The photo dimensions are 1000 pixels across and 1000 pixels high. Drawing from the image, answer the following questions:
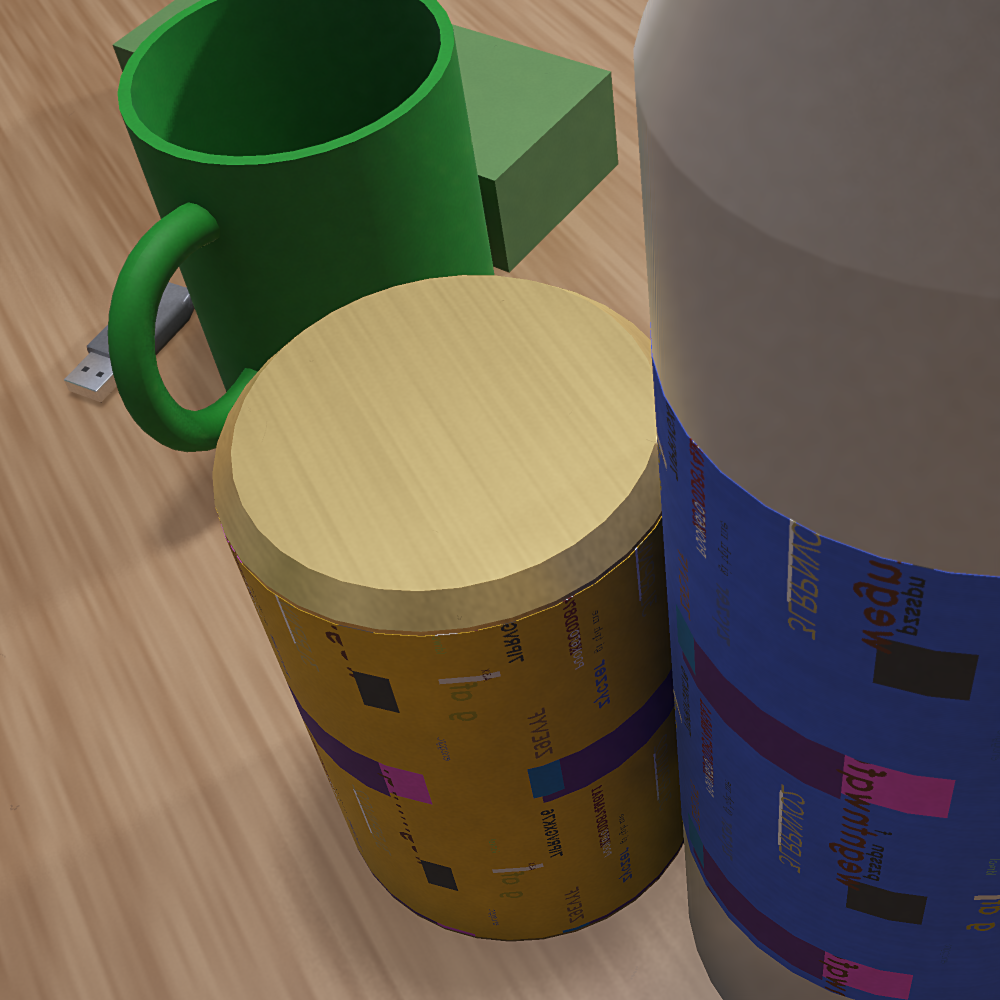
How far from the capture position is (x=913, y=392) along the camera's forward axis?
0.419 ft

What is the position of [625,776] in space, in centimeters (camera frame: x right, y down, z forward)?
(2.1, 4.7, 24.6)

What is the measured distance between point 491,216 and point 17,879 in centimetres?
20.8

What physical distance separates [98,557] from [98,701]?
0.143 ft

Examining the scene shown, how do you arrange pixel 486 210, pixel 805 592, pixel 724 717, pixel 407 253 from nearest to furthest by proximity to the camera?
pixel 805 592 → pixel 724 717 → pixel 407 253 → pixel 486 210

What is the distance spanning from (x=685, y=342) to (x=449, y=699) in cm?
8.4

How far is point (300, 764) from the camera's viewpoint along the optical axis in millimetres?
315

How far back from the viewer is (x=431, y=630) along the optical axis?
20.2cm

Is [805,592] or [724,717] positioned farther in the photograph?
[724,717]

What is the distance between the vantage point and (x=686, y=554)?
0.586 feet

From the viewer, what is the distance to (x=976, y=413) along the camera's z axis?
0.416 ft

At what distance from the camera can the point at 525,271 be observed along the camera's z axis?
0.411m

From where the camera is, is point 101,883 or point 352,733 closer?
point 352,733

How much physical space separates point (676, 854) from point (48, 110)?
349mm

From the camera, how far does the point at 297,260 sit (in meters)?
0.325

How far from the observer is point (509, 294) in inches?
9.42

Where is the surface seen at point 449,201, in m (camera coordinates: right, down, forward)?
(-0.012, -0.069, 0.337)
